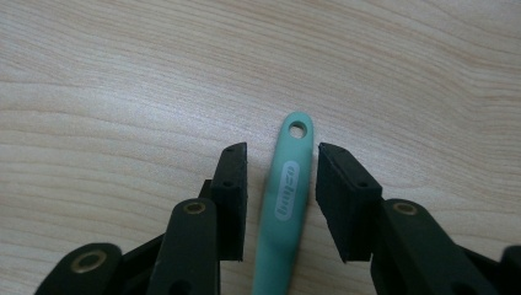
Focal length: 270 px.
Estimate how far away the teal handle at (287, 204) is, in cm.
11.6
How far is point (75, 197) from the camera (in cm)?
12.1
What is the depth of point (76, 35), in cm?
13.0
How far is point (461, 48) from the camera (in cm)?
12.5
